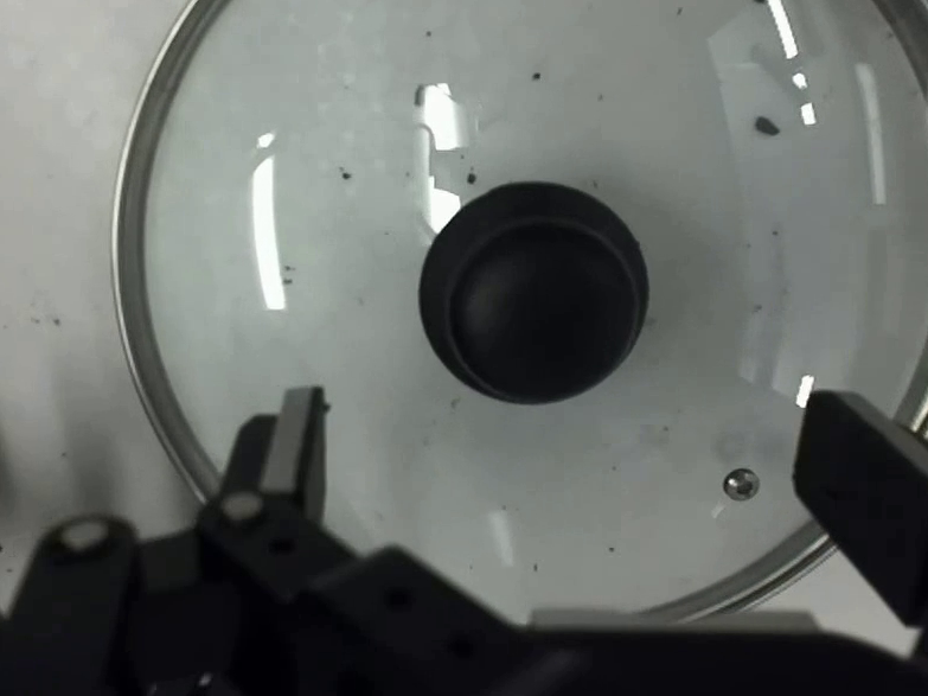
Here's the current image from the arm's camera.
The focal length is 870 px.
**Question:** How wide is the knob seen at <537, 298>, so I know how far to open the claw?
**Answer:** around 2.3 in

